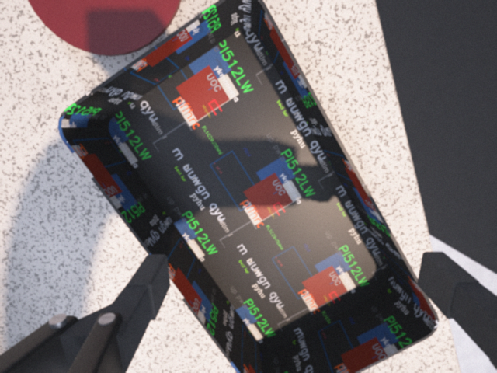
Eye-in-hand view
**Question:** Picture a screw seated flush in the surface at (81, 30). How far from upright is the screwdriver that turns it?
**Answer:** approx. 0°

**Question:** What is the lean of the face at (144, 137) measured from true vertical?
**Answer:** approx. 90°

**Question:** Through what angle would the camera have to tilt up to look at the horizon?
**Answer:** approx. 78°

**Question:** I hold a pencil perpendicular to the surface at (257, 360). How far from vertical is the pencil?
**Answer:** approx. 90°

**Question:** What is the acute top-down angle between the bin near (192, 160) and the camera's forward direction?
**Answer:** approx. 32°

